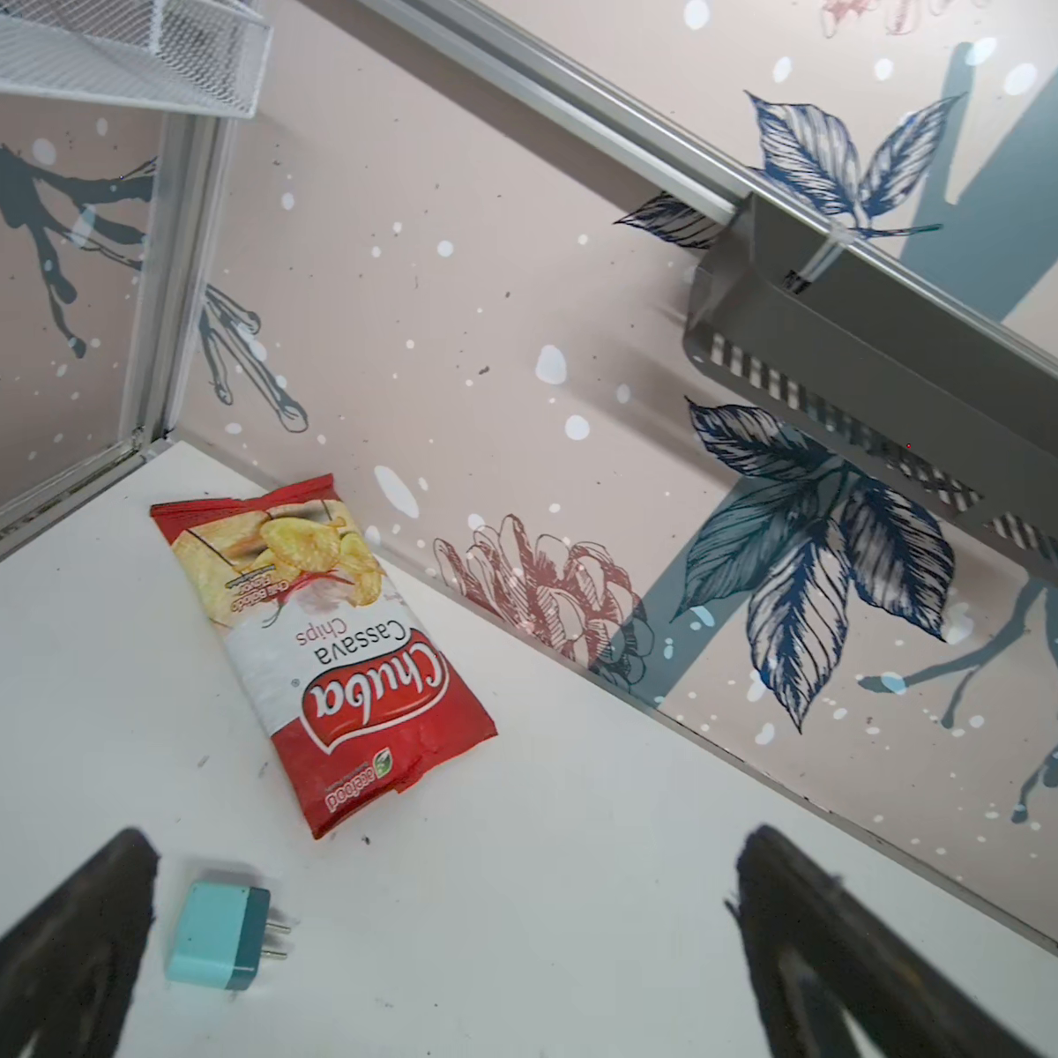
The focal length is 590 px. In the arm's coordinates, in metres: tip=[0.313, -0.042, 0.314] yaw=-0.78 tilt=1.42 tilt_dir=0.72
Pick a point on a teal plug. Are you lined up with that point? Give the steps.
Teal plug: pixel (221, 935)
Going straight down, the gripper lands: below the picture
Offset right in the picture ≈ 0.012 m
Offset up in the picture ≈ 0.085 m
Picture right, in the arm's axes = (cos(yaw), sin(yaw)) = (cos(-0.78), sin(-0.78)) = (0.711, -0.703)
Picture up, in the arm's axes = (-sin(yaw), cos(yaw)) = (0.703, 0.711)
Move = offset right × picture right + offset up × picture up = 0.012 × (0.711, -0.703) + 0.085 × (0.703, 0.711) = (0.068, 0.052) m
Target = tip + move = (0.313, -0.042) + (0.068, 0.052) = (0.381, 0.010) m
Distance to move = √(0.068² + 0.052²) = 0.086 m
Lined up (within 0.02 m)? 0.086 ≥ 0.02, so no
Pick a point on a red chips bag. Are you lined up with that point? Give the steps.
Red chips bag: pixel (331, 642)
Going straight down, the gripper lands: below the picture
Offset right in the picture ≈ 0.039 m
Offset up in the picture ≈ 0.272 m
Picture right, in the arm's axes = (cos(yaw), sin(yaw)) = (cos(-0.78), sin(-0.78)) = (0.711, -0.703)
Picture up, in the arm's axes = (-sin(yaw), cos(yaw)) = (0.703, 0.711)
Move = offset right × picture right + offset up × picture up = 0.039 × (0.711, -0.703) + 0.272 × (0.703, 0.711) = (0.219, 0.166) m
Target = tip + move = (0.313, -0.042) + (0.219, 0.166) = (0.532, 0.124) m
Distance to move = √(0.219² + 0.166²) = 0.275 m
Lined up (within 0.02 m)? 0.275 ≥ 0.02, so no
